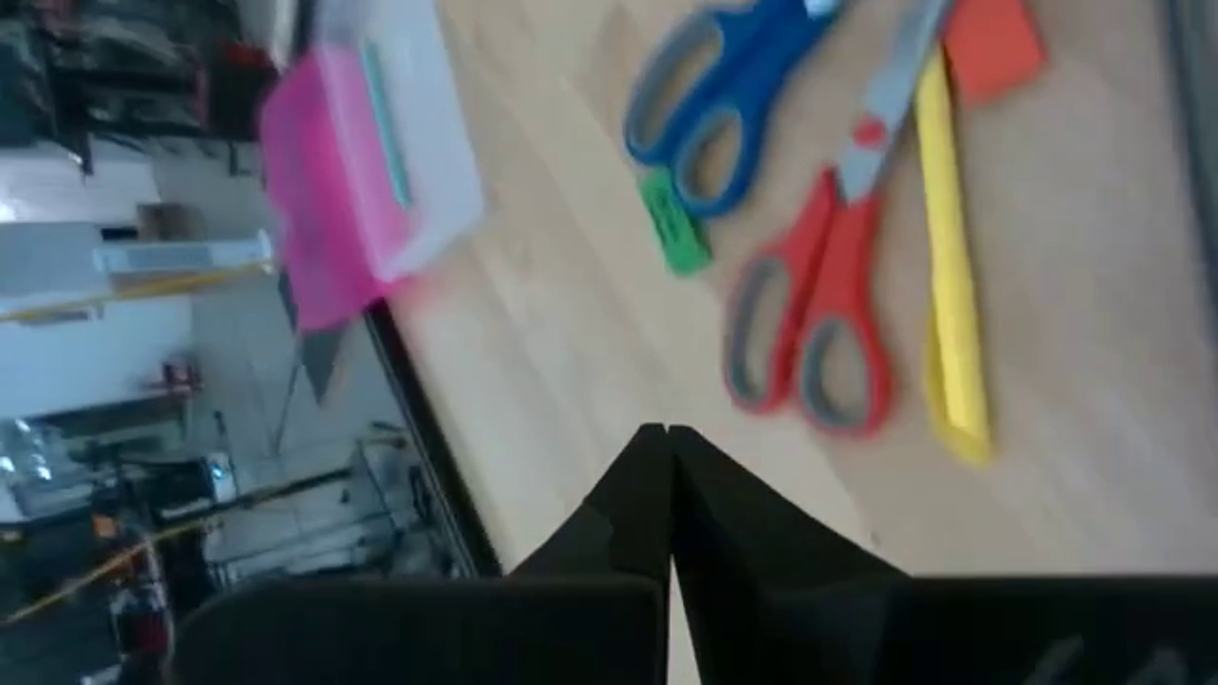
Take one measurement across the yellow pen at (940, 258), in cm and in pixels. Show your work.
Physical size ≈ 11.8 cm
Endpoints: (920, 83), (963, 459)
Size in the image = √((963 − 920)² + (459 − 83)²) = 378 px
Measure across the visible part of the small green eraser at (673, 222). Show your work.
Physical size ≈ 4.9 cm
Endpoints: (653, 173), (695, 273)
Size in the image = √((695 − 653)² + (273 − 173)²) = 108 px
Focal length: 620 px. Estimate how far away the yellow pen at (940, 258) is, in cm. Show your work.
Distance from the camera = focal length × physical size ÷ size in the image = 620 × 11.8 ÷ 378 = 19.4 cm
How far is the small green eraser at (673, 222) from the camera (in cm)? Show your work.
Distance from the camera = focal length × physical size ÷ size in the image = 620 × 4.9 ÷ 108 = 28.1 cm
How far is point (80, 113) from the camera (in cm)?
343.8
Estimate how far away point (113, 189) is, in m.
4.086
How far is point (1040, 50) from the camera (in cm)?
16.6
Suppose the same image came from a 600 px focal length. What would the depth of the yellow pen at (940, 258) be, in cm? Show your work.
Distance from the camera = focal length × physical size ÷ size in the image = 600 × 11.8 ÷ 378 = 18.7 cm
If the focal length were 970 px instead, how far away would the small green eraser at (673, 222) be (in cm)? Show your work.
Distance from the camera = focal length × physical size ÷ size in the image = 970 × 4.9 ÷ 108 = 44.0 cm
